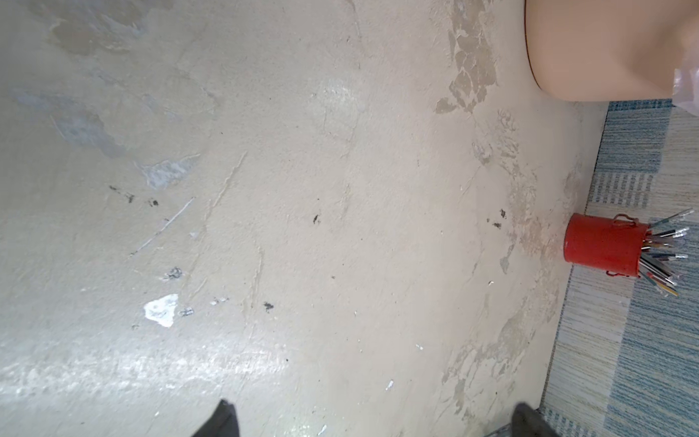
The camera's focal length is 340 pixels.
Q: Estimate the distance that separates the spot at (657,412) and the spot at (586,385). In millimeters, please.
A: 111 millimeters
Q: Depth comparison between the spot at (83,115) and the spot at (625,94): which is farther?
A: The spot at (625,94)
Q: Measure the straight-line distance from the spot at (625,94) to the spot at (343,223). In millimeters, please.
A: 379 millimeters
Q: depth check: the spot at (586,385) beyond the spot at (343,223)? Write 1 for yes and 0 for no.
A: 1
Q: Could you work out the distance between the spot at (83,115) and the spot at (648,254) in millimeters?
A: 712 millimeters
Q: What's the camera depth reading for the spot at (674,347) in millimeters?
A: 557 millimeters
